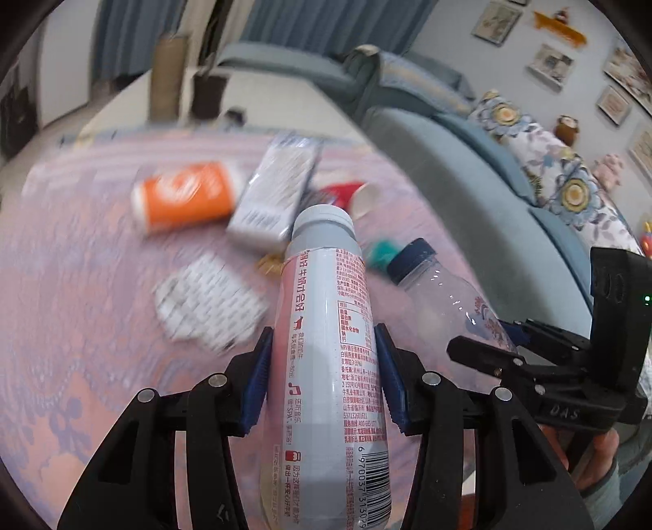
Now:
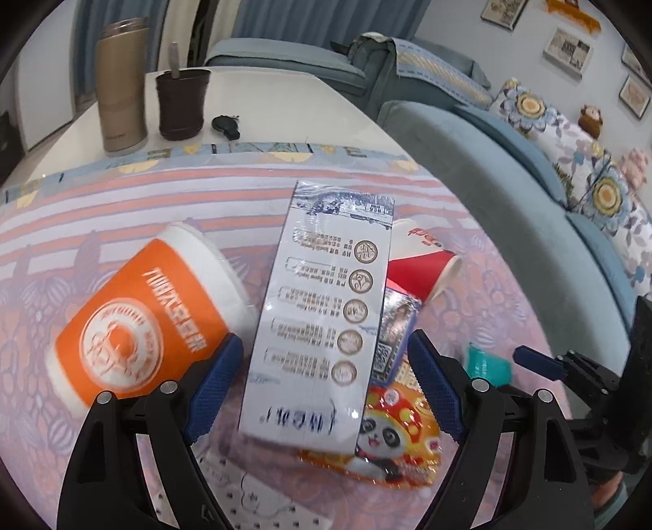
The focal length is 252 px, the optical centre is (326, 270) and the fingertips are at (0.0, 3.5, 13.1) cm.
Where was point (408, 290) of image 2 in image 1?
[335, 195]
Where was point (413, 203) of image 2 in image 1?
[360, 171]
